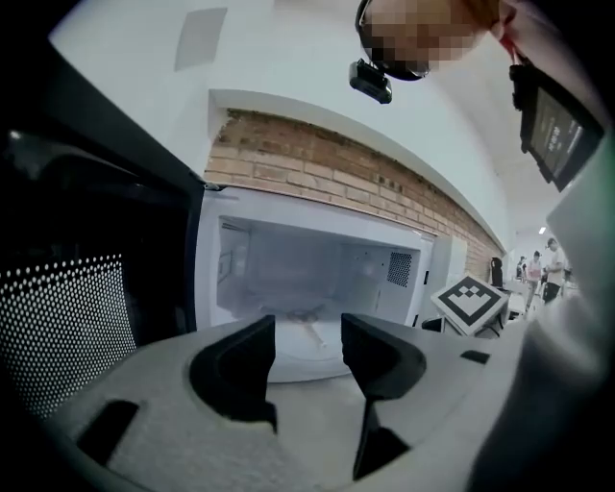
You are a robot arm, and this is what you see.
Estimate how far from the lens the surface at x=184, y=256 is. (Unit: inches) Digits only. 4
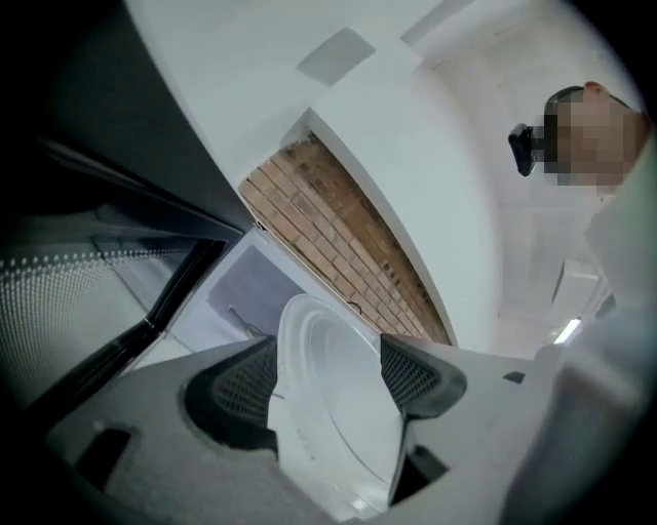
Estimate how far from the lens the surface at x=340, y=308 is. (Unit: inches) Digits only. 11
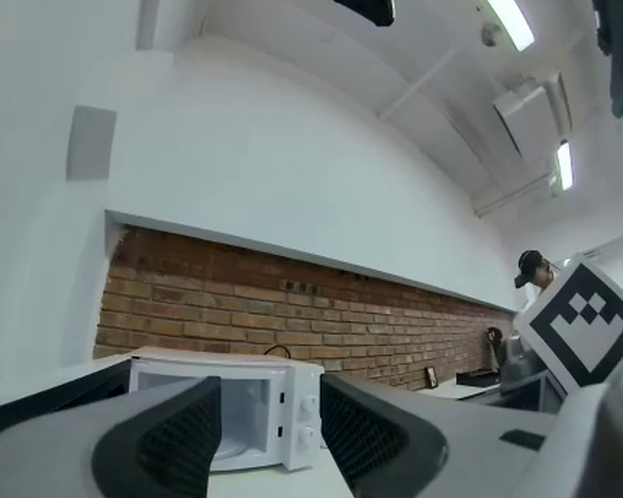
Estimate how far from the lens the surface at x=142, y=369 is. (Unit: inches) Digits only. 12
